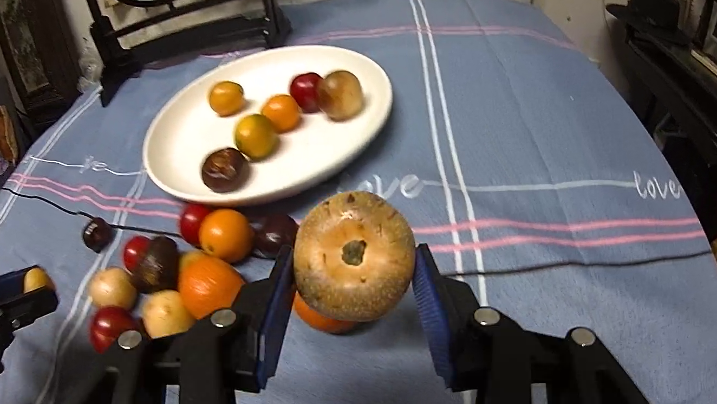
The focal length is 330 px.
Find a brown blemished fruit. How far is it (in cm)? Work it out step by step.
Location: (353, 242)
Edge pixels: (354, 191), (354, 321)
Size in the image = 321 - 191 = 130 px
Actual size ~ 4.4 cm
Depth = focal length * actual size / size in the image = 330 * 4.4 / 130 = 11.2 cm
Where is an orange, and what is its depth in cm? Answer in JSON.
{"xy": [209, 284], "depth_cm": 16.8}
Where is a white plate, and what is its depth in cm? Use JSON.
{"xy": [185, 132], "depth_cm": 33.2}
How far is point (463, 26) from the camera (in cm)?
42.4
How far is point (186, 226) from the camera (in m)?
0.222
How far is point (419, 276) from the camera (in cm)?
10.2
